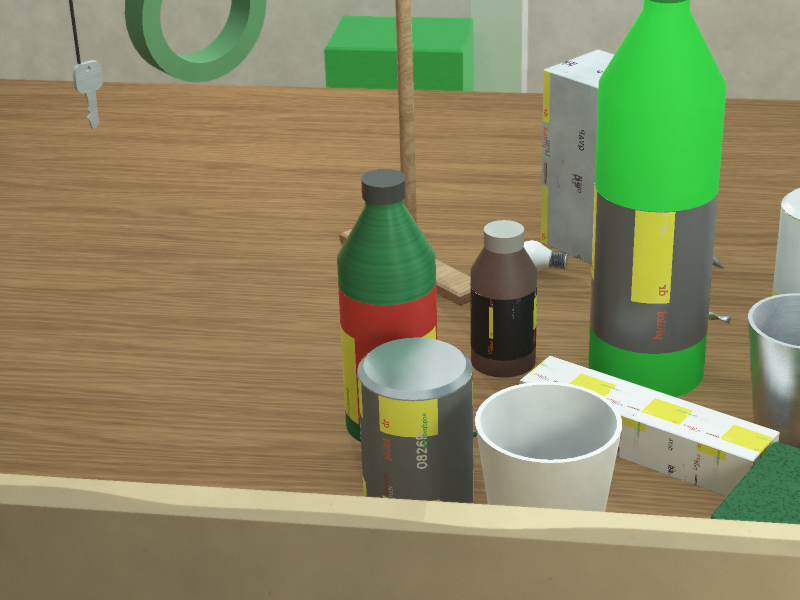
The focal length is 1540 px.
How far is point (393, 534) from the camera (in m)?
0.596
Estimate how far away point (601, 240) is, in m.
1.111
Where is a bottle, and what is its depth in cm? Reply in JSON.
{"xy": [382, 281], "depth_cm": 103.5}
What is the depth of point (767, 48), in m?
3.649
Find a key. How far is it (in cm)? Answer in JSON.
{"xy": [89, 87], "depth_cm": 105.9}
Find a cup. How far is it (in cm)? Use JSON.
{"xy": [548, 436], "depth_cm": 98.2}
